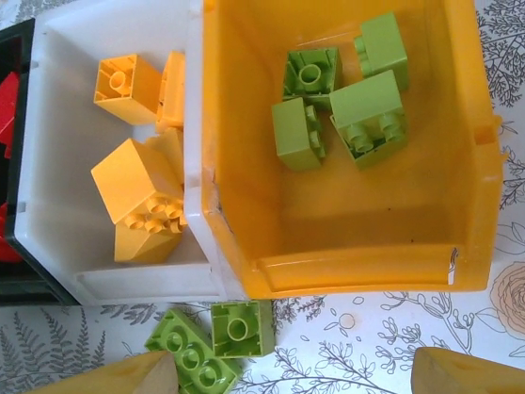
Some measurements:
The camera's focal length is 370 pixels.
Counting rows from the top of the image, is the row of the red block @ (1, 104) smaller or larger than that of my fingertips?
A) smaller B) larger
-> A
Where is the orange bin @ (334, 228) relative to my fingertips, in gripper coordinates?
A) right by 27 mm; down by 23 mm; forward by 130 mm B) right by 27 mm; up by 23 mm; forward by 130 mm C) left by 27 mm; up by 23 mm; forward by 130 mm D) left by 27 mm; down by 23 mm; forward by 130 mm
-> A
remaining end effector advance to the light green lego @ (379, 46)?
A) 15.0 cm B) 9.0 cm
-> A
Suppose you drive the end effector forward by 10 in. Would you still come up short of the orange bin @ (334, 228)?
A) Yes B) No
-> B
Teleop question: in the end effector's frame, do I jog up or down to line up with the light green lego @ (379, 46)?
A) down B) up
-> B
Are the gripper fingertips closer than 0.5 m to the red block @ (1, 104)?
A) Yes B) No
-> A
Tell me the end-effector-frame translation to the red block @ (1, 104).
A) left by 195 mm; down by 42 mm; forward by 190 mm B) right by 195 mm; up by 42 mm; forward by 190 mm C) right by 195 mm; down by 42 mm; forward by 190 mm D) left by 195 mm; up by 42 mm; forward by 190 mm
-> D
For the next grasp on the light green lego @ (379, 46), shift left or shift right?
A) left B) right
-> B
